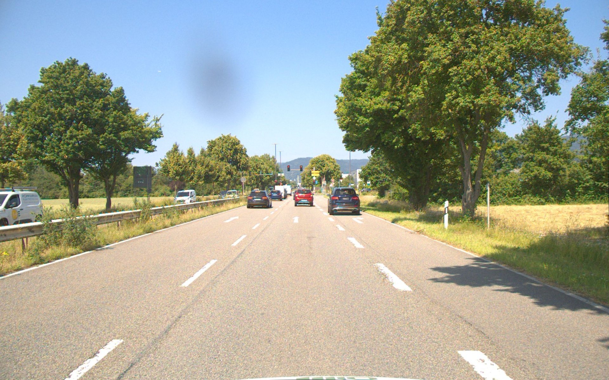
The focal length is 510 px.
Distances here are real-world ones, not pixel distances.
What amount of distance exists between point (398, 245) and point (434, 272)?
15.1 ft

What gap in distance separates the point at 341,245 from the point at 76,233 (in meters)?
6.84

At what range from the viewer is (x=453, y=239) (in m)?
15.1

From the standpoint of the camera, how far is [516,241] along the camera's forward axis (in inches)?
599

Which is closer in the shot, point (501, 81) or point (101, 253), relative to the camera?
point (101, 253)

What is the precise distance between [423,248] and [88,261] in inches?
323

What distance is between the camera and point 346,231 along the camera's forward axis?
62.1 feet

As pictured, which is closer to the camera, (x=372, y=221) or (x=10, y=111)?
(x=372, y=221)

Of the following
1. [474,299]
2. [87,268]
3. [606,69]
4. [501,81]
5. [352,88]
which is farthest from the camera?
[352,88]

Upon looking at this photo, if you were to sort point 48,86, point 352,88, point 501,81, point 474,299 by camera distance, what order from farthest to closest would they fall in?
point 48,86
point 352,88
point 501,81
point 474,299

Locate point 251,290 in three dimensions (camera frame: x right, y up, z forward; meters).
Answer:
(-0.89, -1.52, 7.91)

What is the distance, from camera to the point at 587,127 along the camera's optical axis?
21.1 meters

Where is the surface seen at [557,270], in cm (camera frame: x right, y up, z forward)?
(425, -138, 877)

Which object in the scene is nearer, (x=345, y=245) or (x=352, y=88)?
(x=345, y=245)

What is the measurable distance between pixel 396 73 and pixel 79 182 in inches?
1436

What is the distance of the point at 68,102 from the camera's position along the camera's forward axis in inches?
1747

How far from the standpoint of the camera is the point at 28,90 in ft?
152

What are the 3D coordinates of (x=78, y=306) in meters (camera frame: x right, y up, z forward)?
(-3.05, -1.51, 6.78)

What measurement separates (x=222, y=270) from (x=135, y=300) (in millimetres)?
2857

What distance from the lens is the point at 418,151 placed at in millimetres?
32615

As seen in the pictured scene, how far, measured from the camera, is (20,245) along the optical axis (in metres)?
12.5

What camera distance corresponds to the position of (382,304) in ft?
22.6

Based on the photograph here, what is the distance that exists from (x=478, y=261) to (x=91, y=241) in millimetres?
9597
